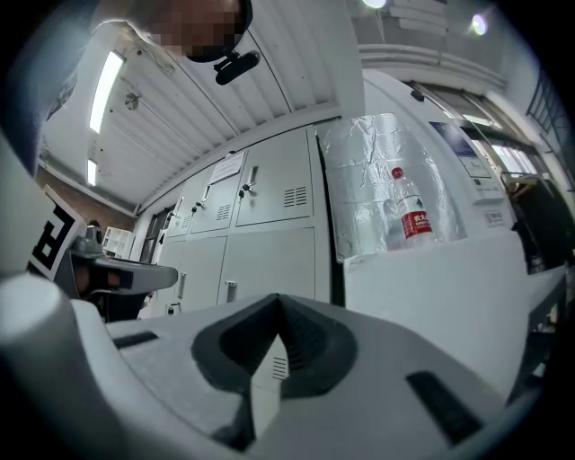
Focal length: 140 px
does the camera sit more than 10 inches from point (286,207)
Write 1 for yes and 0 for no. 1
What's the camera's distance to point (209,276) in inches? Approximately 16.1 inches.
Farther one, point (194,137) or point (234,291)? Point (194,137).
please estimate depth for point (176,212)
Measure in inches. Approximately 28.0 inches.
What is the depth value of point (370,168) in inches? Approximately 15.7 inches.
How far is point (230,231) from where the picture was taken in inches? Approximately 17.4 inches.
